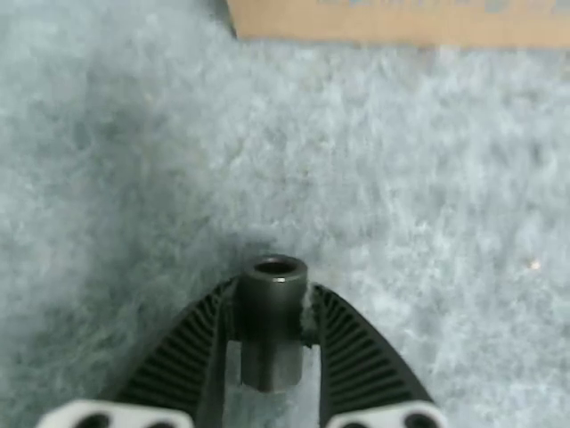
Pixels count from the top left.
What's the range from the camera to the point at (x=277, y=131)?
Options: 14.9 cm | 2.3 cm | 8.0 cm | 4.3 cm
14.9 cm
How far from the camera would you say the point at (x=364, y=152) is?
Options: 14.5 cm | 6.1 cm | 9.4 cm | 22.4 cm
14.5 cm
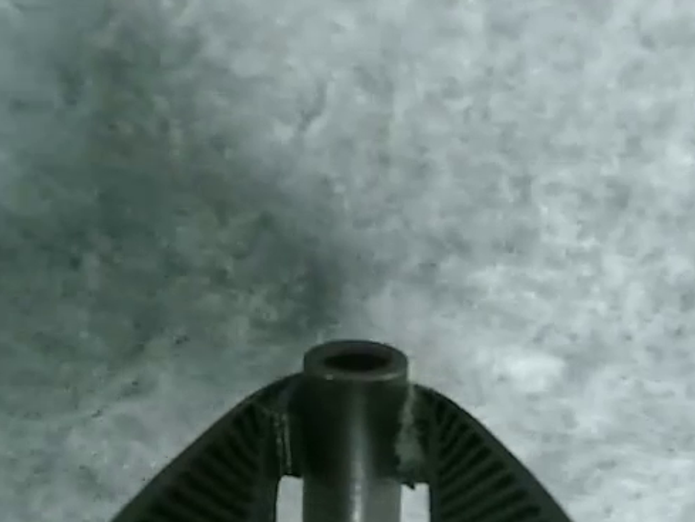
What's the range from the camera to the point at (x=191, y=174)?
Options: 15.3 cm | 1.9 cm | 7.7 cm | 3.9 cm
15.3 cm
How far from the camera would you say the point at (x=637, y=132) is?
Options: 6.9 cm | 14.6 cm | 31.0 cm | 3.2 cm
14.6 cm
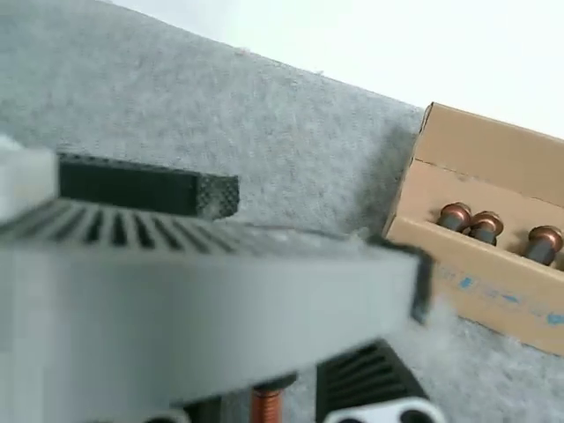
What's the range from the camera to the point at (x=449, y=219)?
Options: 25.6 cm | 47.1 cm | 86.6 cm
25.6 cm
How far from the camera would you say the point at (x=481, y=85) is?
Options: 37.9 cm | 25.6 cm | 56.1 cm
37.9 cm
